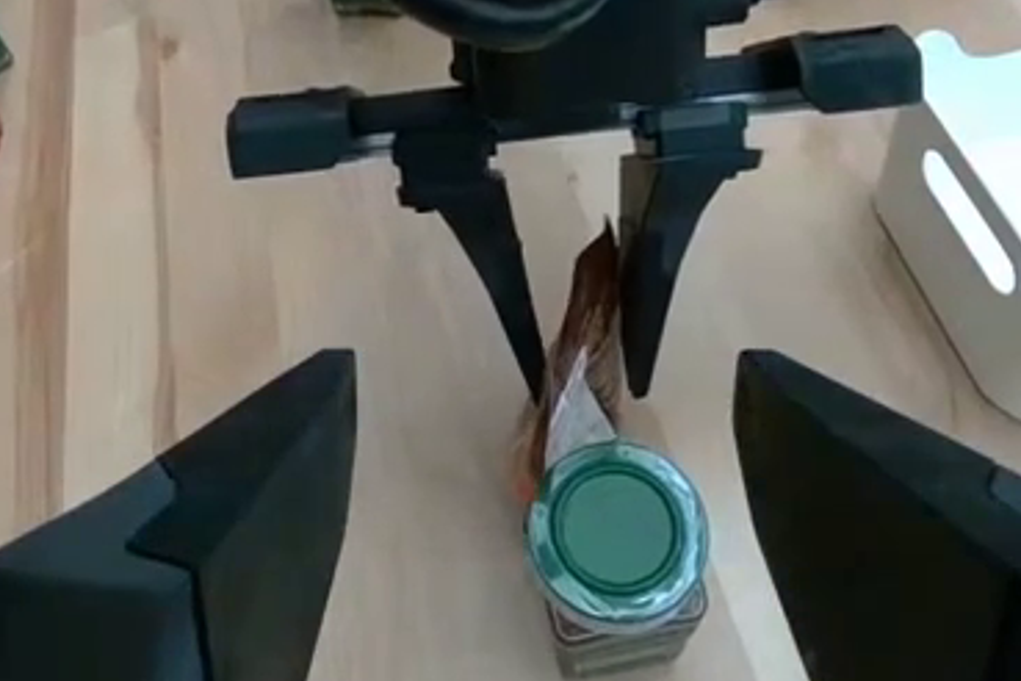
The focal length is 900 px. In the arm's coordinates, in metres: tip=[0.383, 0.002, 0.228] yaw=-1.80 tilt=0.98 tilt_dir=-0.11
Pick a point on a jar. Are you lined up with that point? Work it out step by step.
Jar: at (618, 541)
Where the gripper would land if it went straight down: (596, 611)
Error right in the image ≈ 0.007 m
Error up in the image ≈ 0.016 m
Image right, in the arm's axes = (cos(yaw), sin(yaw)) = (cos(-1.80), sin(-1.80)) = (-0.227, -0.974)
Image up, in the arm's axes = (-sin(yaw), cos(yaw)) = (0.974, -0.227)
Move = error right · image right + error up · image up = 0.007 · (-0.227, -0.974) + 0.016 · (0.974, -0.227) = (0.014, -0.010) m
Target = tip + move = (0.383, 0.002) + (0.014, -0.010) = (0.397, -0.008) m
Distance to move = √(0.014² + (-0.010)²) = 0.017 m
Lined up (within 0.02 m)? 0.017 < 0.02, so yes
